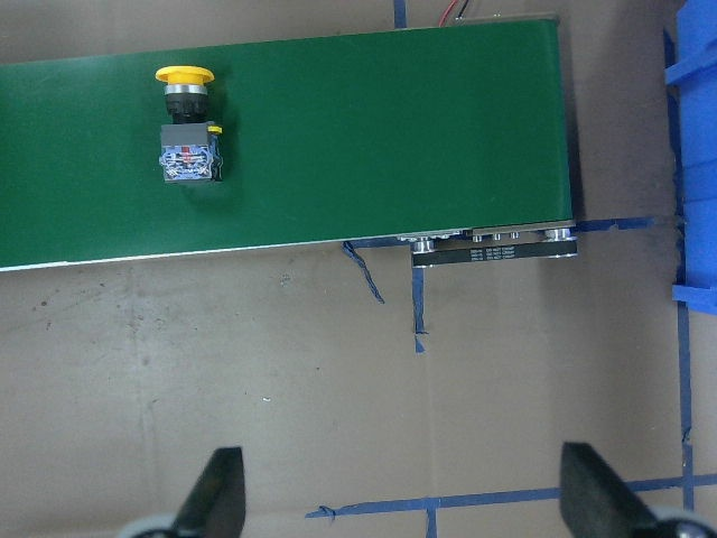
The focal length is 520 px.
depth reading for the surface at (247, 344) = 464 mm
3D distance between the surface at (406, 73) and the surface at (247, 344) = 263 mm
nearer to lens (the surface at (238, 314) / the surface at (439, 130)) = The surface at (439, 130)
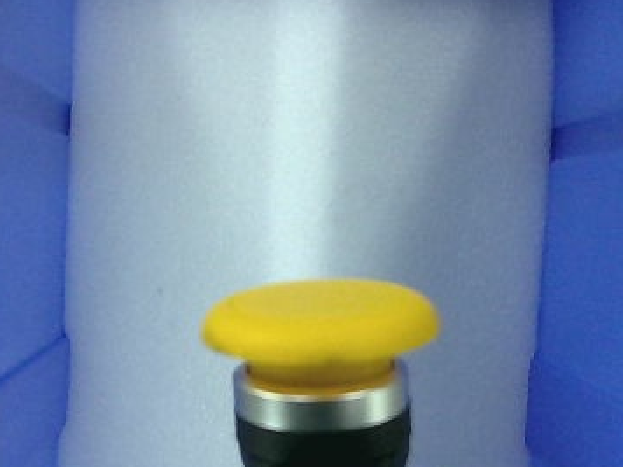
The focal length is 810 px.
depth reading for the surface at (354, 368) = 138 mm
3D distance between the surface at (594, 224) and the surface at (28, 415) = 187 mm
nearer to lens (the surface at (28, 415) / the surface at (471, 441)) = The surface at (28, 415)
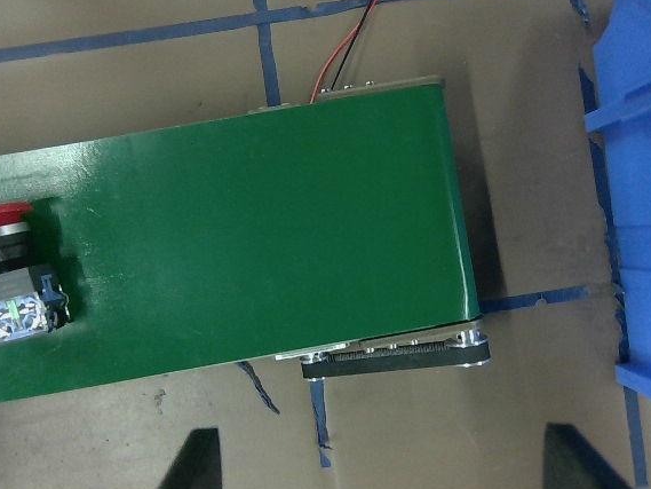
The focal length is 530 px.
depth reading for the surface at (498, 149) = 402 mm
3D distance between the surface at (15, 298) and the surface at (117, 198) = 81 mm
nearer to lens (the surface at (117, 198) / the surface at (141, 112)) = The surface at (117, 198)
